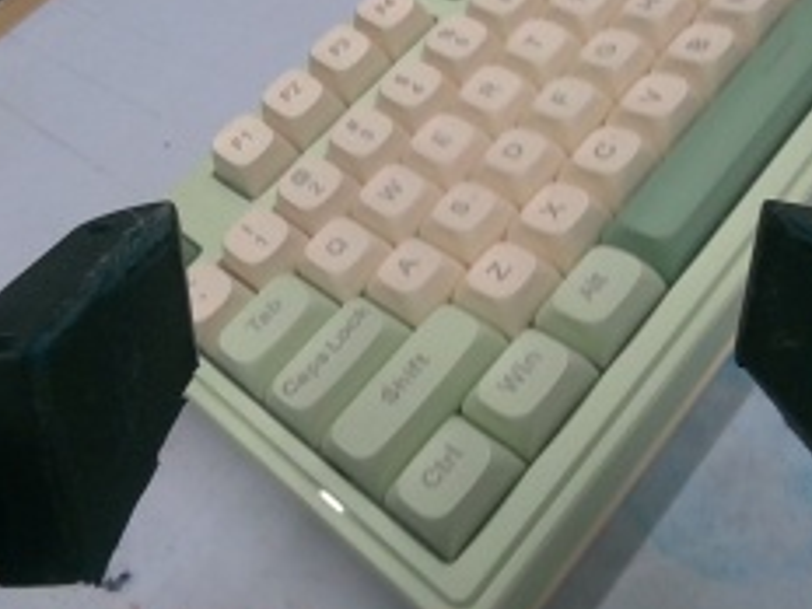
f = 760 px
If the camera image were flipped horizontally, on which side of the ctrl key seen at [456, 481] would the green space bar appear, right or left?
left
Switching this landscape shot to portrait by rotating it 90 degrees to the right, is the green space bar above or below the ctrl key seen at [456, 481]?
below
